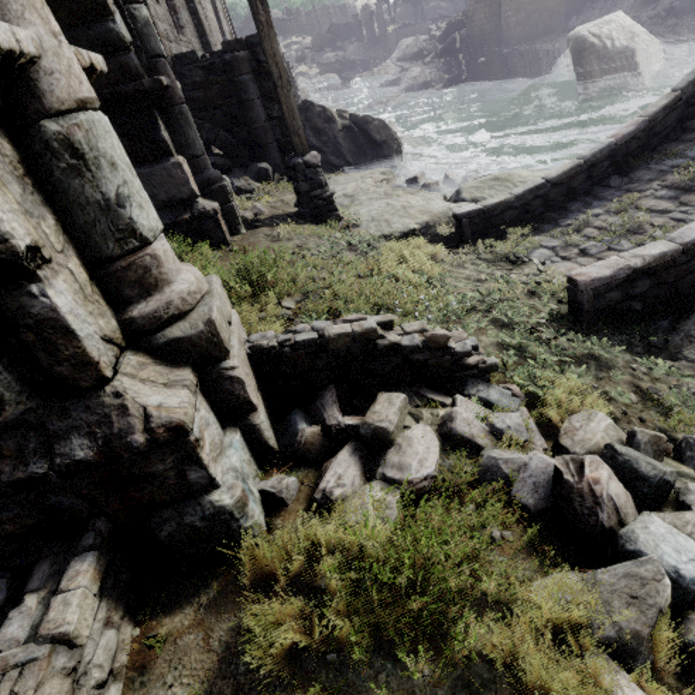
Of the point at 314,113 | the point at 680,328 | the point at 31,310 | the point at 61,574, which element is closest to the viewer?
the point at 31,310

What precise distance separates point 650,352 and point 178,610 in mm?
5515

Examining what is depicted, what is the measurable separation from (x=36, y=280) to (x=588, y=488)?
322cm

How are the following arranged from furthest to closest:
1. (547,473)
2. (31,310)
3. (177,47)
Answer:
(177,47) → (547,473) → (31,310)

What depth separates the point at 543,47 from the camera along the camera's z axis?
3494 cm

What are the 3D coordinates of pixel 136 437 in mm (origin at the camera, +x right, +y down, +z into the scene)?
(-1084, 471, 2432)

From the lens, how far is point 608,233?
7255 mm

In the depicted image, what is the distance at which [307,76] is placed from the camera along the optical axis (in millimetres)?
74255

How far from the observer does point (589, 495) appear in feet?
8.86

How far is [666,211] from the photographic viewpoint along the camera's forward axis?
7.06m

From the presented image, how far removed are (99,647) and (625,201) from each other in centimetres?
916

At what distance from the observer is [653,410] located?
4.33m

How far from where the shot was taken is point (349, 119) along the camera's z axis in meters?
16.2

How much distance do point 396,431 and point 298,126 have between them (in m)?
6.97

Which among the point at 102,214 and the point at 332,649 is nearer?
the point at 332,649

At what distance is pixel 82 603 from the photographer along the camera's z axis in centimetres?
218

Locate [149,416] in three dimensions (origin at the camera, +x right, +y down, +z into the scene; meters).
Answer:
(-1.04, 0.37, 2.48)

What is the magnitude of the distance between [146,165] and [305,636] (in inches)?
272

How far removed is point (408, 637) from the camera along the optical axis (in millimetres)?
2262

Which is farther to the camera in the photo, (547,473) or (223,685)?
(547,473)

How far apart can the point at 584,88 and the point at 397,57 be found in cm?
3236

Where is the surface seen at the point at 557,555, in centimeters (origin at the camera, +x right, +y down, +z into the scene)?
(136, 135, 276)

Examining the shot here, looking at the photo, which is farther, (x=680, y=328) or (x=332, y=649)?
(x=680, y=328)
